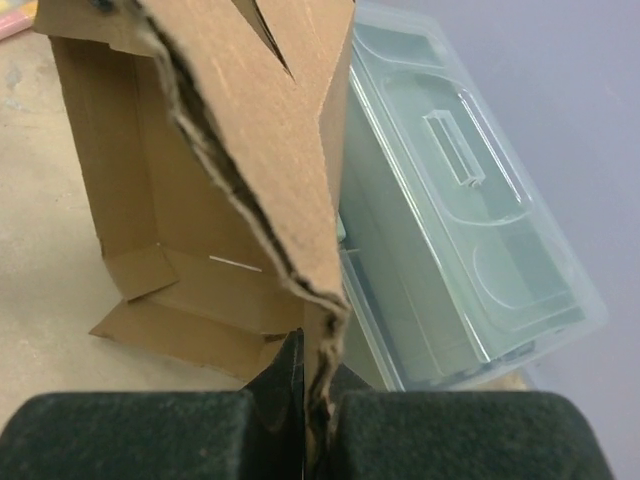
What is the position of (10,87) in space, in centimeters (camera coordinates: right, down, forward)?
(-34.2, -16.8, 47.1)

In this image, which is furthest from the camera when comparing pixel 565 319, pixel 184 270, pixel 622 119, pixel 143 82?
pixel 622 119

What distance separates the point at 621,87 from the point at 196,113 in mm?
550

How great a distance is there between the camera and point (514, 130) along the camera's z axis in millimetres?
563

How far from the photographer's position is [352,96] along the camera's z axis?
40.3 centimetres

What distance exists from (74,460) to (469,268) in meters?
0.34

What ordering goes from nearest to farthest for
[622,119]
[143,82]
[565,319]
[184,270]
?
[143,82] → [565,319] → [184,270] → [622,119]

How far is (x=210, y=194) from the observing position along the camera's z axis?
392 mm

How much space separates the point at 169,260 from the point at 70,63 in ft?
0.66

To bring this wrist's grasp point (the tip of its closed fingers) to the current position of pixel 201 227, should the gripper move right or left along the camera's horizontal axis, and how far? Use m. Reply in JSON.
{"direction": "left", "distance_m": 0.111}

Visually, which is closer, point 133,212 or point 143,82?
point 143,82

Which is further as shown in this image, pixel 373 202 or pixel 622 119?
pixel 622 119

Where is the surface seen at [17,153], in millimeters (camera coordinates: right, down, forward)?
(-313, -90, 442)

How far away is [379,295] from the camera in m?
0.41

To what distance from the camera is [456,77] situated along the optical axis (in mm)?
475

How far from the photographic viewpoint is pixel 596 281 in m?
0.54

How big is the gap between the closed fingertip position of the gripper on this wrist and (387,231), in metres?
0.26

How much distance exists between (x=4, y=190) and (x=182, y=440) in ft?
1.62

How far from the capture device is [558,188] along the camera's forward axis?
1.781 ft

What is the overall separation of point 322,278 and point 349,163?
1.188 feet

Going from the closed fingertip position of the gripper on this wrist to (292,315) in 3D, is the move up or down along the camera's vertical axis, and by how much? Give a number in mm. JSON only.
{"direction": "down", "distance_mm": 44}

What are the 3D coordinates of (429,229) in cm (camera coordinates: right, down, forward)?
(8.9, -0.8, 35.4)

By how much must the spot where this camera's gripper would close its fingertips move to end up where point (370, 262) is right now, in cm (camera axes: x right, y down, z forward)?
(5.2, -0.7, 27.0)

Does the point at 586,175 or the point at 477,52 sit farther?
the point at 477,52

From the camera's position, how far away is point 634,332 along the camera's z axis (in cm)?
52.2

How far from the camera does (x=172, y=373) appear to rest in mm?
409

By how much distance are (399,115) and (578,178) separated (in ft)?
0.89
